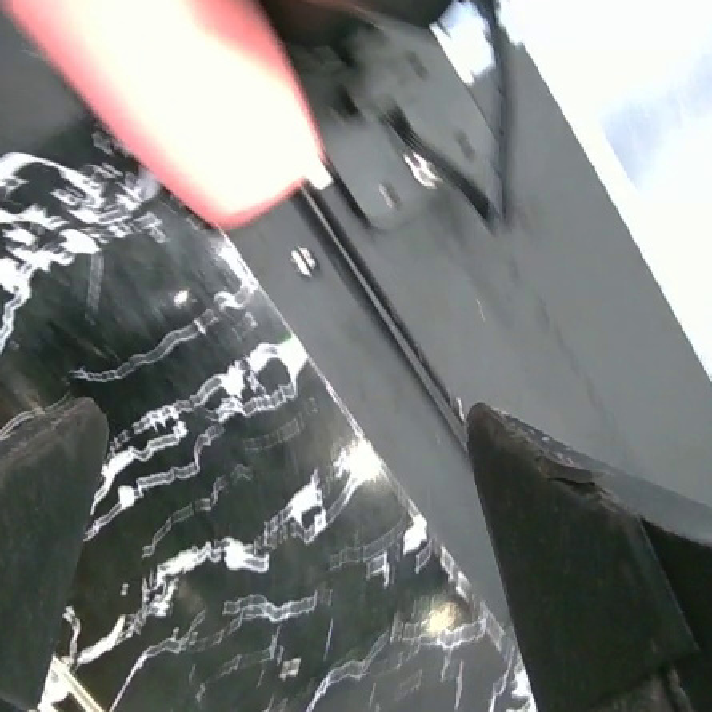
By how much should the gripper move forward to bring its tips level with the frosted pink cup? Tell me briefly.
That'd be 12.6 centimeters.
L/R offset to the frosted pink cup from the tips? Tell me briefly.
Roughly 4.4 centimeters left for the frosted pink cup.
